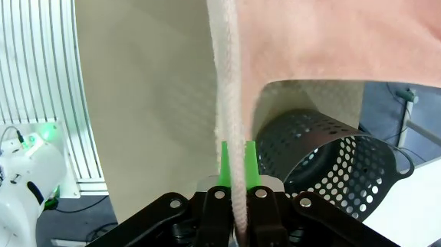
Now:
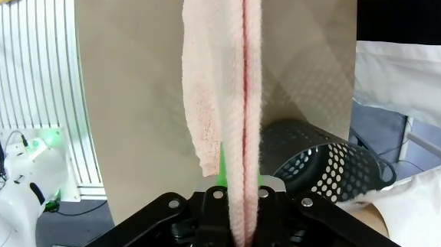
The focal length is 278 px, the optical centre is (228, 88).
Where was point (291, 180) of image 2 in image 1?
[300, 172]
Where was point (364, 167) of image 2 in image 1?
[379, 157]
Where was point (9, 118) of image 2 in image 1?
[3, 113]
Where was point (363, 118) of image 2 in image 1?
[363, 106]
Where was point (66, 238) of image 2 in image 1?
[65, 231]
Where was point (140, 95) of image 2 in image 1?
[144, 86]
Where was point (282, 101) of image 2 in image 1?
[293, 90]
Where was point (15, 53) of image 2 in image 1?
[8, 45]
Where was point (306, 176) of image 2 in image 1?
[316, 167]
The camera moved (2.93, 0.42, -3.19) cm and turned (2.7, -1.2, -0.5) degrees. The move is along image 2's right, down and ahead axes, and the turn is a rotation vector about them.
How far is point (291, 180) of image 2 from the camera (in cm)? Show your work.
Same point in image 1: (300, 172)
Lens distortion: too large to triangulate
Estimated depth ≈ 64.0 cm
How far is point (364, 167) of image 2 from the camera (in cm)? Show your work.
Same point in image 1: (379, 157)
Lens distortion: too large to triangulate
Estimated depth ≈ 47.3 cm
